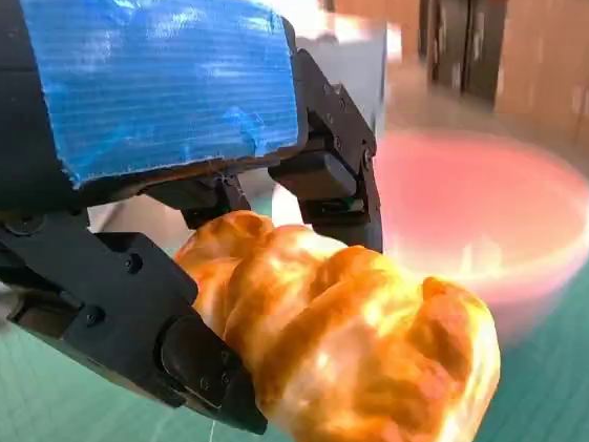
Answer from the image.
The distance separating the surface at (83, 377) and the surface at (322, 58) is roughly 98.3 cm.
In this image, the depth of the surface at (92, 405) is roughly 27.3 cm.
Of the surface at (234, 438) and the surface at (83, 377), the one farther from the camera is the surface at (83, 377).
